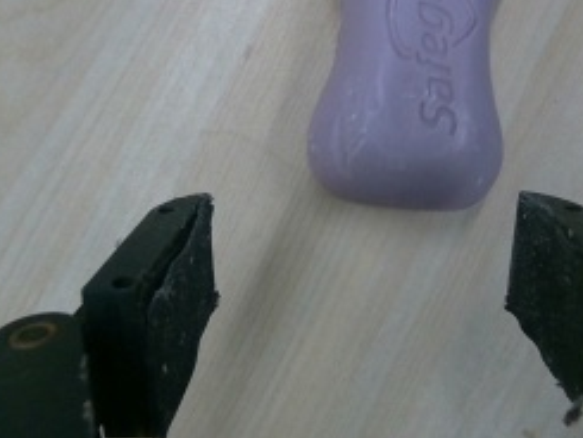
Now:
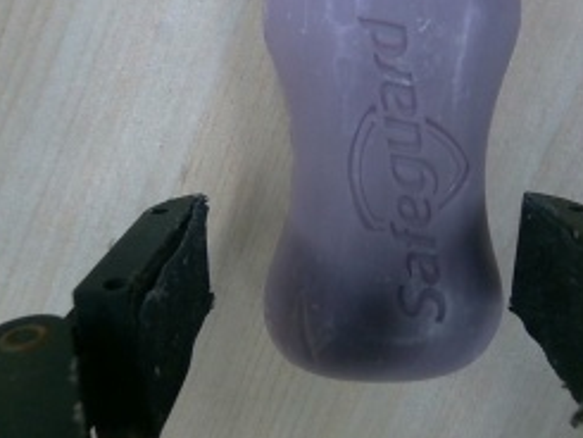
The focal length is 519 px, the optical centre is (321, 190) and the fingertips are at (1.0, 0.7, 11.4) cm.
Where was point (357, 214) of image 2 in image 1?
[390, 44]
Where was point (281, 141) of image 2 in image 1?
[327, 33]
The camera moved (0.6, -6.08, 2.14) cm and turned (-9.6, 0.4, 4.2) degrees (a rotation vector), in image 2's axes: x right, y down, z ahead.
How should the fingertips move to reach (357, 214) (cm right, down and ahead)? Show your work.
Same point in image 1: (390, 44)
Lens distortion: small
With the camera's turn undone = (390, 44) rotated by (9.6, -0.4, -4.2) degrees = (376, -60)
Shift in y = -60 - 214 = -274 px
Pixels from centre = -60 - 190 = -250 px
Depth = (focal length × move down - pixels from centre × move ahead) / shift = (519 × (-6.08) - (-250) × 2.14) / (-274) = (-3155.52 - (-535)) / (-274) = -2620.52 / (-274) = 9.6 cm
Right of the camera = (x - centre x) × depth / focal length = (357 - 321) × 9.6 / 519 = 0.7 cm
Down from the camera = (y - centre y) × depth / focal length = (214 - 190) × 9.6 / 519 = 0.4 cm
From the fingertips = (right, down, depth) - fingertips = (0.7, 0.4, 9.6) - (1.0, 0.7, 11.4) = (-0.3, -0.3, -1.8) cm
If I closed now, would that point be between the fingertips? yes
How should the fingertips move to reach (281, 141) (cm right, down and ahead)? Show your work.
Same point in image 1: (327, 33)
Lens distortion: small
With the camera's turn undone = (327, 33) rotated by (9.6, -0.4, -4.2) degrees = (308, -68)
Shift in y = -68 - 141 = -209 px
Pixels from centre = -68 - 190 = -258 px
Depth = (focal length × move down - pixels from centre × move ahead) / shift = (519 × (-6.08) - (-258) × 2.14) / (-209) = (-3155.52 - (-552.12)) / (-209) = -2603.4 / (-209) = 12.5 cm
Right of the camera = (x - centre x) × depth / focal length = (281 - 321) × 12.5 / 519 = -1.0 cm
Down from the camera = (y - centre y) × depth / focal length = (141 - 190) × 12.5 / 519 = -1.2 cm
From the fingertips = (right, down, depth) - fingertips = (-1.0, -1.2, 12.5) - (1.0, 0.7, 11.4) = (-2.0, -1.9, 1.1) cm
If I closed now, would that point be between the fingertips? no
